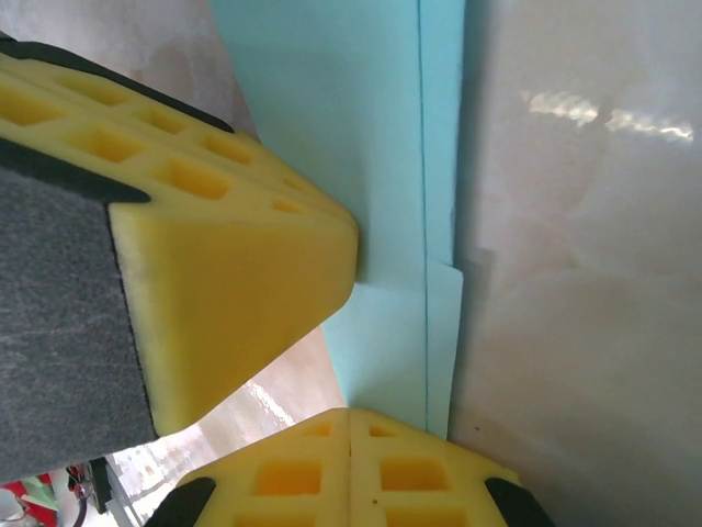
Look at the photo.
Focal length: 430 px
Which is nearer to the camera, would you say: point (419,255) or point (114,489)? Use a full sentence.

Out of point (419,255) and point (114,489), closest to the camera is point (419,255).

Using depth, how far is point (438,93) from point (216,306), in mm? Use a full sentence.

The distance from point (438,93) to point (216,306) is 42 mm.

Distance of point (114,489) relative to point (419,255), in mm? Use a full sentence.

The actual distance between point (419,255) and point (114,489) is close to 380 mm.

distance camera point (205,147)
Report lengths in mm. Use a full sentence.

Measured from the camera, point (205,147) is 76 mm away.

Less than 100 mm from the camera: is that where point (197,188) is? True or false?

True.

